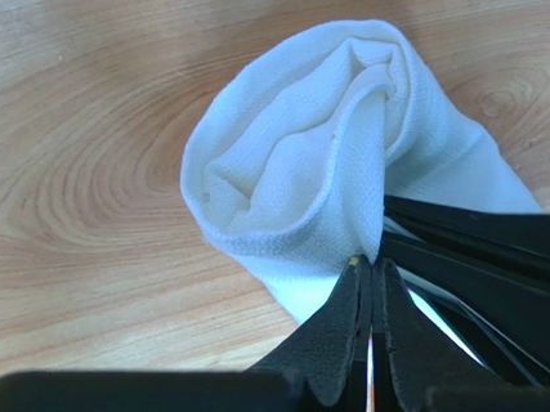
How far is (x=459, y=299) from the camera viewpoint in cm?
13.0

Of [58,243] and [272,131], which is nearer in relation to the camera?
[272,131]

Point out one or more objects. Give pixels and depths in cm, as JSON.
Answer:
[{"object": "white woven cloth napkin", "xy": [309, 157], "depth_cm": 14.0}, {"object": "wood-grain table", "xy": [12, 81], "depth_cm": 14.8}]

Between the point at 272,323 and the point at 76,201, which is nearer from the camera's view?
the point at 76,201

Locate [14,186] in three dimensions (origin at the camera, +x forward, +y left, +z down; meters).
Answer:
(0.160, 0.067, -0.005)

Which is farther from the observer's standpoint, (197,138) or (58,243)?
(58,243)

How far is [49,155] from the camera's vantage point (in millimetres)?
159

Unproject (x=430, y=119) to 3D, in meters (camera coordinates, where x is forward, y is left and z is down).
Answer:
(0.143, -0.041, -0.023)

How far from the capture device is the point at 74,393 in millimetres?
35

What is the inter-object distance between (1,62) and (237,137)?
5.7 centimetres

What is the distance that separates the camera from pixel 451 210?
0.139 meters

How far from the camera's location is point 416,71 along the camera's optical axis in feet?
0.455

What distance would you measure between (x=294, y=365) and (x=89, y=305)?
120 millimetres

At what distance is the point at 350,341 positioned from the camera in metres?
0.088

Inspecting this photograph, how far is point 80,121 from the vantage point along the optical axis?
0.512ft

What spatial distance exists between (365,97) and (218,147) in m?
0.041

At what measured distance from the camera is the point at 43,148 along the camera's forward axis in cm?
15.7
